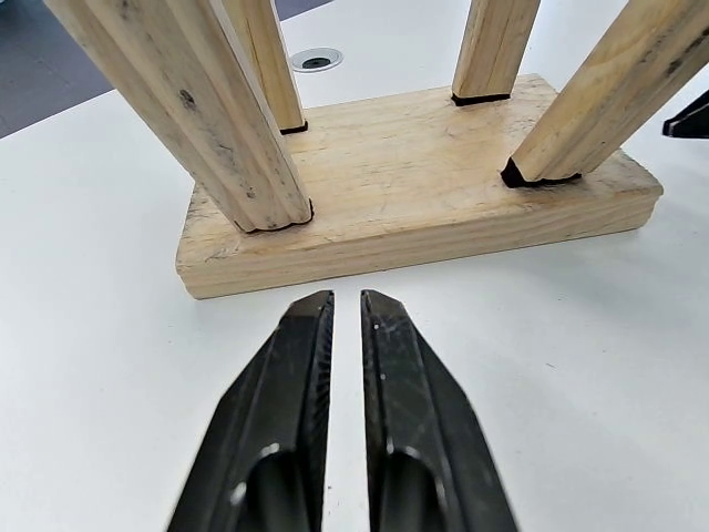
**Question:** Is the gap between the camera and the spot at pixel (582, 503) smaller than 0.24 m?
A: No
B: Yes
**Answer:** B

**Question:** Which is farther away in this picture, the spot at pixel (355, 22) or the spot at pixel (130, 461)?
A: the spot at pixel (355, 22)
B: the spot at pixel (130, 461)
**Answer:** A

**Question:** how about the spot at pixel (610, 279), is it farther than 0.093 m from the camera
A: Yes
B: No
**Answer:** A

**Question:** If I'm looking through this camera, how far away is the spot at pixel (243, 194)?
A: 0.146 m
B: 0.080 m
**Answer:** A

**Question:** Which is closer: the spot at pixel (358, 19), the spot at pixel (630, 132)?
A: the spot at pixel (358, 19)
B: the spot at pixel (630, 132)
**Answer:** B

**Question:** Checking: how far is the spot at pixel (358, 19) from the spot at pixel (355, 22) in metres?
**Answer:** 0.013 m

